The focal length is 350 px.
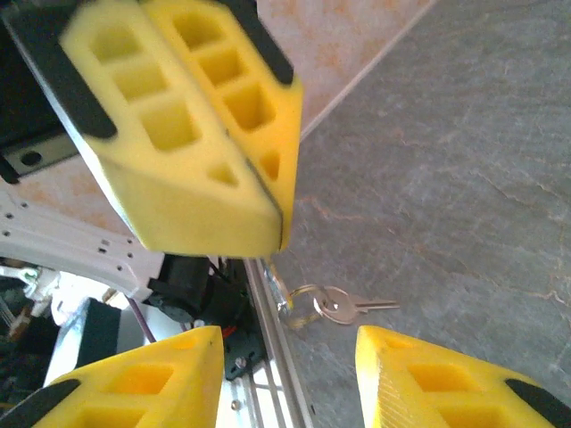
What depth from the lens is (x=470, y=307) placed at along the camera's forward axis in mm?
303

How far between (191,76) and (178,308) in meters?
0.392

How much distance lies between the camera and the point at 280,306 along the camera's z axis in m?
0.459

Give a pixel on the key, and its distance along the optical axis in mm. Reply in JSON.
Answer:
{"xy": [350, 308], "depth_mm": 388}

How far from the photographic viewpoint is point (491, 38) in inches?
17.39

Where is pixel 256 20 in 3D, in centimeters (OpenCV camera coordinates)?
(-0.8, -4.8, 8.8)

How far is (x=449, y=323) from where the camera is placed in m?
0.309

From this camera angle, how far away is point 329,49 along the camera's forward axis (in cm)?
65.3

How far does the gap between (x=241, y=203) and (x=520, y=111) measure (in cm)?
40.2

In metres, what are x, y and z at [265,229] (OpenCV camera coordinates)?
(-0.005, 0.004, 0.072)

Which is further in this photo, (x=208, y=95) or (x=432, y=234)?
(x=432, y=234)

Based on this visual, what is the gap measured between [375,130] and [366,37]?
25.9 centimetres

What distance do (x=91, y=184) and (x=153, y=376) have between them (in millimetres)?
681

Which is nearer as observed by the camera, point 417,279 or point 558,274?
point 558,274

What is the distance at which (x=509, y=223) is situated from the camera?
31.6cm

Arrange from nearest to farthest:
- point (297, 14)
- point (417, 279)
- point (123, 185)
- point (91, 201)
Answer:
point (123, 185) → point (417, 279) → point (297, 14) → point (91, 201)

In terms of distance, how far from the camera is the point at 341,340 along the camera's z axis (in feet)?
1.231

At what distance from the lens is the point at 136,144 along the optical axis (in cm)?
6.6
